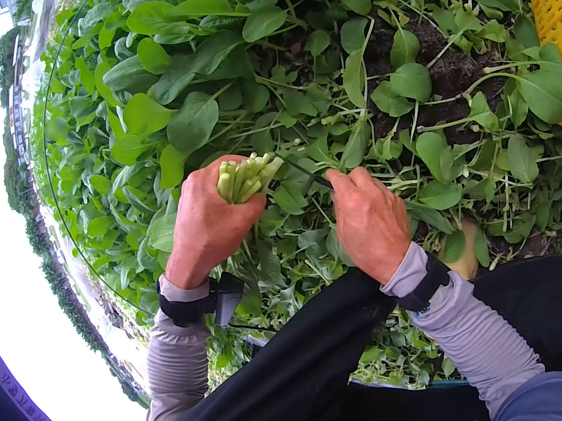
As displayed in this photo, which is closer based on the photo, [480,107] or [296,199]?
[480,107]

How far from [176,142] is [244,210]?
0.157 meters

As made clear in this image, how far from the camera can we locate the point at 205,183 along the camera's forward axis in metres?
0.252

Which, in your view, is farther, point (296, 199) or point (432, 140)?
point (296, 199)

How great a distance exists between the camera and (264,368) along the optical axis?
0.212 metres

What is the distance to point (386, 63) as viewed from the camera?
294 millimetres

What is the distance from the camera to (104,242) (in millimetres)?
590

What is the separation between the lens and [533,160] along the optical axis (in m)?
0.232

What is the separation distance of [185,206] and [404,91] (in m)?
0.290

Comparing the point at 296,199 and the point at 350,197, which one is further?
the point at 296,199

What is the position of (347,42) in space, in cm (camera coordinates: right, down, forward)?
(8.4, -23.1, 29.5)

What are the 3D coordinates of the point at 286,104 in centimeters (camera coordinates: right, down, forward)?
(0.6, -17.1, 39.7)

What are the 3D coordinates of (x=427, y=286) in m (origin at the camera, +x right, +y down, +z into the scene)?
(0.155, 0.080, 0.238)

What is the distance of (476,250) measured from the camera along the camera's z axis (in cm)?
36.6

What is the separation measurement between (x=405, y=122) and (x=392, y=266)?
20.5 centimetres

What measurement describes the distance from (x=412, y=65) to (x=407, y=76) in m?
0.020

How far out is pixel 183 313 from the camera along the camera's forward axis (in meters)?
0.258

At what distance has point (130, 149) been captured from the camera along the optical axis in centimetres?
33.1

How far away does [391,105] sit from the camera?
1.003 ft

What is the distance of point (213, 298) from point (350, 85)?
0.304 m

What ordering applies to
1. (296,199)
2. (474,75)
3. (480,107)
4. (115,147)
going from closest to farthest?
(480,107)
(474,75)
(115,147)
(296,199)

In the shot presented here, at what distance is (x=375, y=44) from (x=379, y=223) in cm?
23.9

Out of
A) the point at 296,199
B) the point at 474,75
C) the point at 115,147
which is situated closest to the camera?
the point at 474,75
